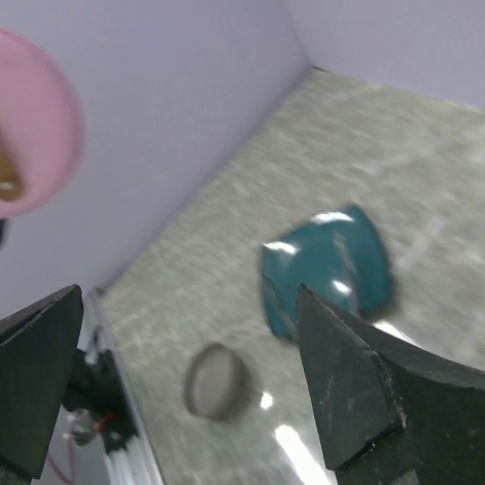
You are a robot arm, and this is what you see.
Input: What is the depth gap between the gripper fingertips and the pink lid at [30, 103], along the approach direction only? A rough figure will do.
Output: Around 5in
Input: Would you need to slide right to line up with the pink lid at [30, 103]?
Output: No
